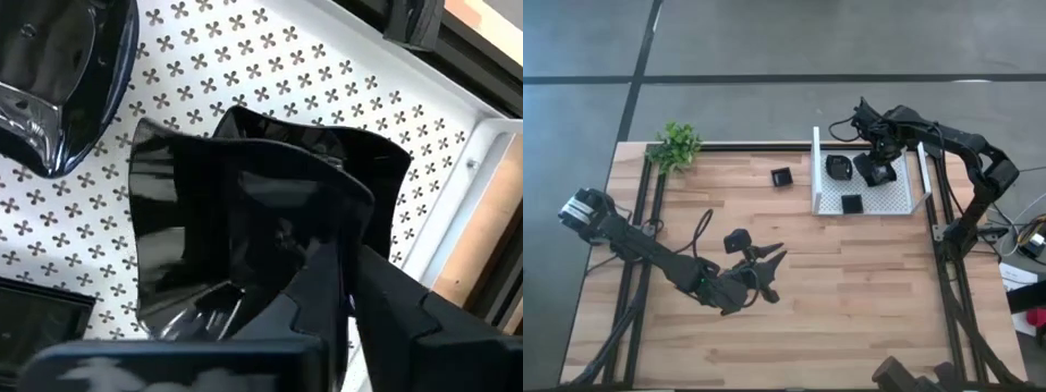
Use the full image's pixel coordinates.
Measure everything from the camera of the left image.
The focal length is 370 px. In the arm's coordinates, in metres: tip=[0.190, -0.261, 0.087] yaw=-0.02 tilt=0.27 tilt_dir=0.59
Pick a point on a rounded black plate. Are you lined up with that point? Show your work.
Rounded black plate: pixel (35, 68)
Where the gripper would land: (297, 202)
Error right in the picture: about -0.105 m
Error up in the picture: about 0.063 m
Picture right, in the arm's axes = (cos(yaw), sin(yaw)) = (cos(-0.02), sin(-0.02)) = (1.000, -0.020)
Picture up, in the arm's axes = (-sin(yaw), cos(yaw)) = (0.020, 1.000)
Move = error right * picture right + error up * picture up = -0.105 * (1.000, -0.020) + 0.063 * (0.020, 1.000) = (-0.104, 0.065) m
Target = tip + move = (0.190, -0.261) + (-0.104, 0.065) = (0.086, -0.196) m
Distance to move = sqrt((-0.104)^2 + 0.065^2) = 0.123 m
Lined up (within 0.02 m)? 0.123 >= 0.02, so no
